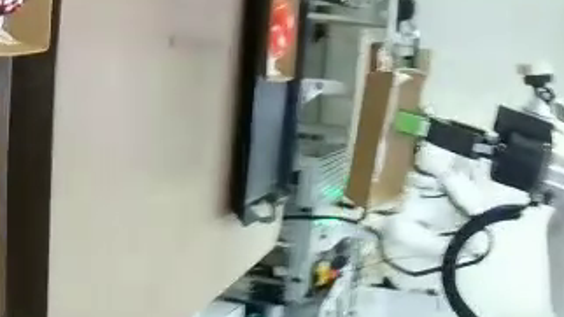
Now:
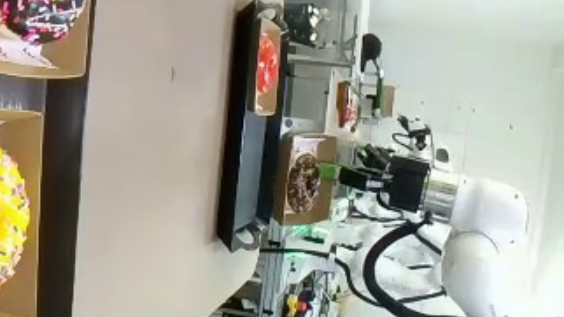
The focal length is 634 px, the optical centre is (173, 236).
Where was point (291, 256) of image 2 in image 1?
[321, 223]
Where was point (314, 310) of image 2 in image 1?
[344, 278]
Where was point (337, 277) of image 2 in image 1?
[367, 244]
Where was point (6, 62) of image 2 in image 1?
out of view
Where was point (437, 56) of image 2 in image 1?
[472, 19]
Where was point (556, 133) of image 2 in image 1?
out of view
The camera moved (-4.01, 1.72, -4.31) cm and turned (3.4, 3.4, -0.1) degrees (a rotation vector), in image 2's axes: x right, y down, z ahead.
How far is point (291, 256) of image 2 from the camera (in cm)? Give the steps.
Same point in image 1: (321, 223)
Lens distortion: small
Corrected for the turn = (321, 223) rotated by (-3.4, -3.4, 0.1) degrees = (282, 261)
Disparity in x = 282 - 291 = -9 px, too small to triangulate
Depth: about 280.8 cm
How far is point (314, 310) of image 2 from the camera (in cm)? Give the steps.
Same point in image 1: (344, 278)
Lens distortion: small
Corrected for the turn = (344, 278) rotated by (-3.4, -3.4, 0.1) degrees = (305, 315)
Disparity in x = 305 - 314 = -9 px, too small to triangulate
Depth: about 299.8 cm
